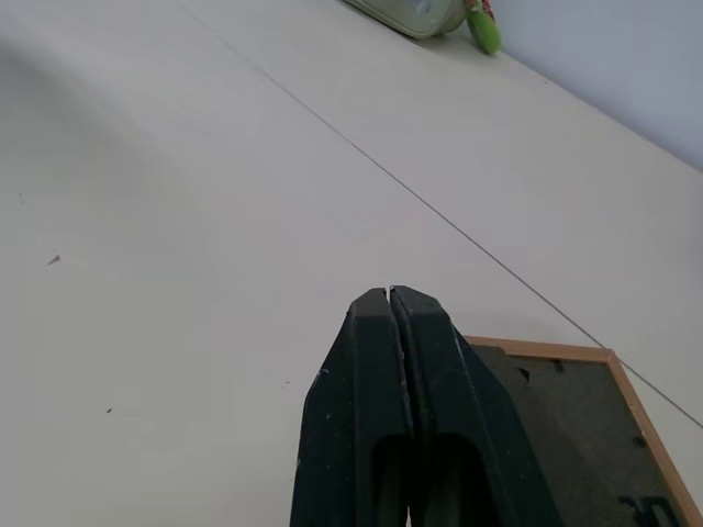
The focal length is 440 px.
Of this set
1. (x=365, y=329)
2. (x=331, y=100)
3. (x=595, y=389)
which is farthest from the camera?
(x=331, y=100)

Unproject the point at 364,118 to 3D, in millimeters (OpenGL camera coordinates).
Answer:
(15, 133, -397)

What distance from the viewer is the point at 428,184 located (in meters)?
0.351

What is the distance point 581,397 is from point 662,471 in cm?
4.6

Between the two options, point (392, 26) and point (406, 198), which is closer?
point (406, 198)

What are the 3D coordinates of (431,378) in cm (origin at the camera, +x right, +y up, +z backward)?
(1.2, -1.7, -6.4)

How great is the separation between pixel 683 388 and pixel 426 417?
0.316m

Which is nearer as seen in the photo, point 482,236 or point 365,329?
point 365,329

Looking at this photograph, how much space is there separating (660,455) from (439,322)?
21.1 cm

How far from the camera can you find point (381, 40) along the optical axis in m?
0.550

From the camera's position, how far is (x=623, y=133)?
1.917ft

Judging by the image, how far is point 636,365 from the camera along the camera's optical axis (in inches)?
11.24

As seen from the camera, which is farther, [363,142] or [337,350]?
[363,142]

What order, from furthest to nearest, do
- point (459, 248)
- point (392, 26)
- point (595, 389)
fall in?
1. point (392, 26)
2. point (459, 248)
3. point (595, 389)

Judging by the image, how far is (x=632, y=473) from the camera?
0.649 ft

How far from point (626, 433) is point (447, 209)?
0.616 ft

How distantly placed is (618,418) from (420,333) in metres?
0.204

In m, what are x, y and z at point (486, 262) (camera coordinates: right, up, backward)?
(0.099, 0.000, -0.309)

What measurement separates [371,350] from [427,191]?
0.292 m

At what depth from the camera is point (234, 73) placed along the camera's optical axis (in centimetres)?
38.6

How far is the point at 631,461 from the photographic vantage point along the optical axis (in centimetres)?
20.2

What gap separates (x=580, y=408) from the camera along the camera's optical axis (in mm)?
214

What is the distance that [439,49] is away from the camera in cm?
58.6
